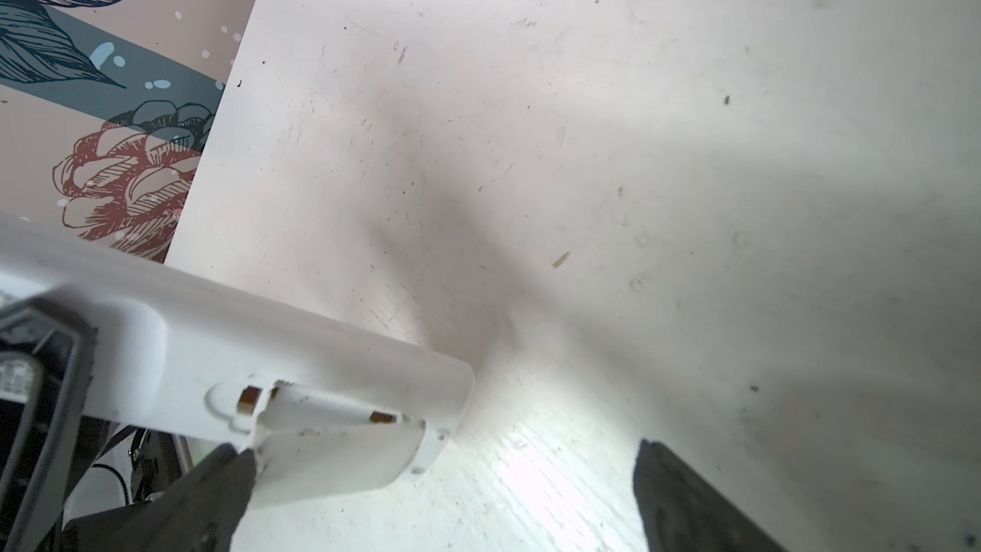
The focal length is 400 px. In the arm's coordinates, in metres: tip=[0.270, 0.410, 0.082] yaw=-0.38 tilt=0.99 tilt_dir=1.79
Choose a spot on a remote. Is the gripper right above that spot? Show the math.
Remote: at (257, 340)
Spot straight below the gripper: (560, 427)
Error right in the picture: about -0.043 m
Error up in the picture: about 0.028 m
Picture right, in the arm's axes = (cos(yaw), sin(yaw)) = (cos(-0.38), sin(-0.38)) = (0.929, -0.371)
Picture up, in the arm's axes = (-sin(yaw), cos(yaw)) = (0.371, 0.929)
Move = error right * picture right + error up * picture up = -0.043 * (0.929, -0.371) + 0.028 * (0.371, 0.929) = (-0.030, 0.042) m
Target = tip + move = (0.270, 0.410) + (-0.030, 0.042) = (0.240, 0.452) m
Distance to move = sqrt((-0.030)^2 + 0.042^2) = 0.052 m
Lined up (within 0.02 m)? 0.052 >= 0.02, so no
